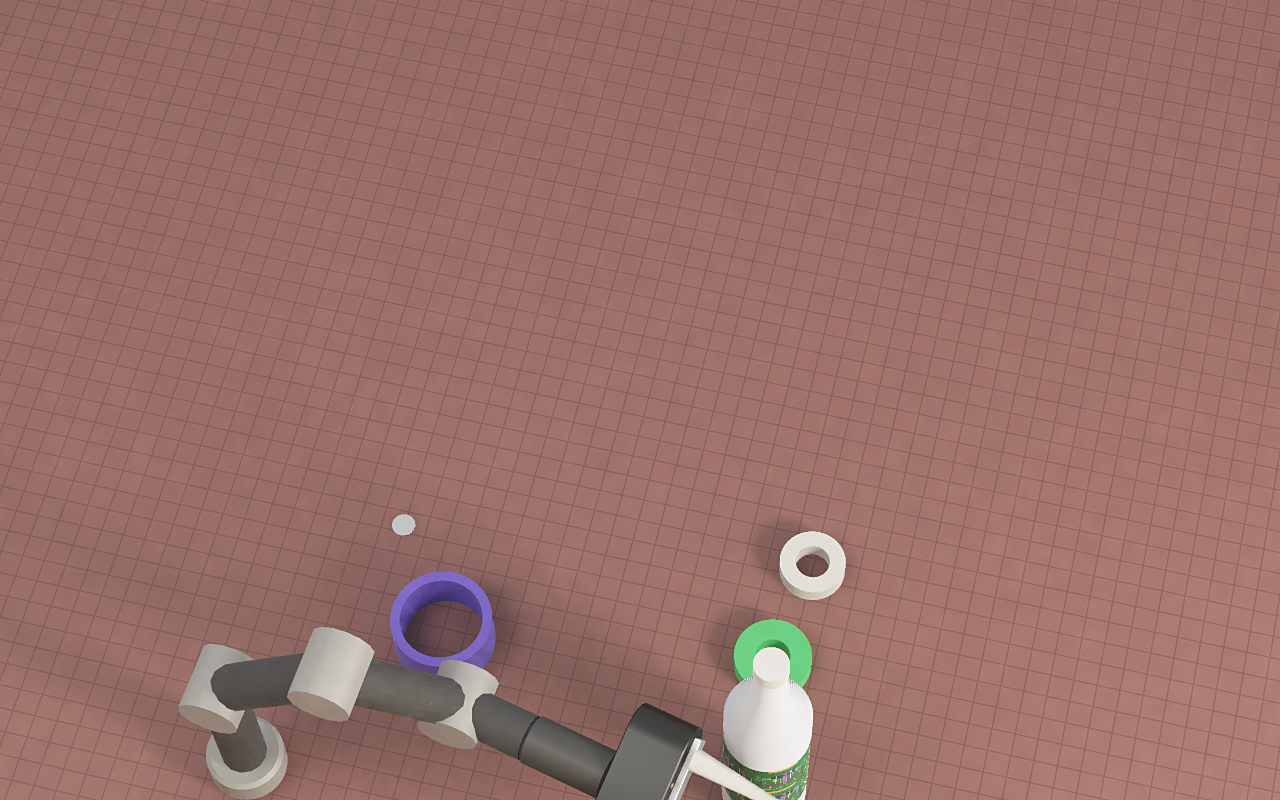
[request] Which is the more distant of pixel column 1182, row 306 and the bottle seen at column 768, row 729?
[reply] pixel column 1182, row 306
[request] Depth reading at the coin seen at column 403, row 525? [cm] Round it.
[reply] 279 cm
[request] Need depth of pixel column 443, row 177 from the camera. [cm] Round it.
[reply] 296 cm
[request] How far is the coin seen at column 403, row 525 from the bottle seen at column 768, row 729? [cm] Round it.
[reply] 49 cm
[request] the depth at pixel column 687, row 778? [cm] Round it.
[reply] 247 cm
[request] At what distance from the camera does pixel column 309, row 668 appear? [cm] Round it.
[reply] 237 cm
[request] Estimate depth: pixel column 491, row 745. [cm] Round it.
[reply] 250 cm
